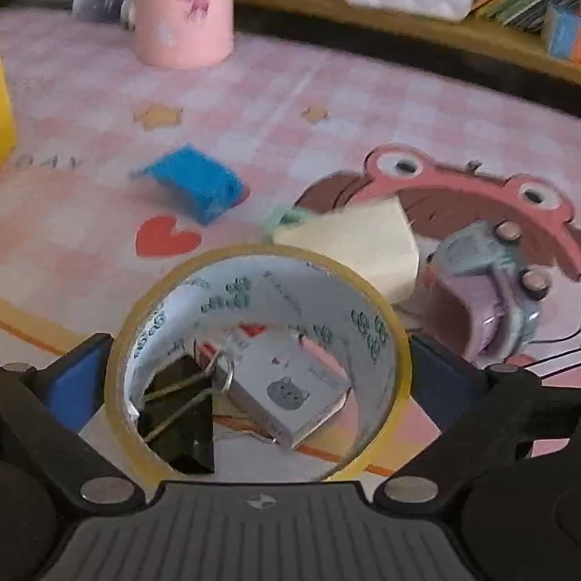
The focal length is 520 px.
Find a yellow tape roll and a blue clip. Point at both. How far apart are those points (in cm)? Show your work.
Yellow tape roll: pixel (263, 283), depth ≈ 15.5 cm
Blue clip: pixel (194, 184), depth ≈ 26.1 cm
Gap across the image ≈ 5.0 cm
Depth gap = 26.1 - 15.5 = 10.6 cm
Distance = sqrt(gap across the image^2 + depth gap^2) = sqrt(5.0^2 + 10.6^2) = 11.7 cm
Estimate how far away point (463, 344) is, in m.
0.192
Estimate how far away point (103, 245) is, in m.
0.254
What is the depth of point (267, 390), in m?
0.175
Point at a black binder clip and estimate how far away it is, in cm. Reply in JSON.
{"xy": [179, 414], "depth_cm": 16.7}
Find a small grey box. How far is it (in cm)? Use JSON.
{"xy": [288, 391], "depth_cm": 17.5}
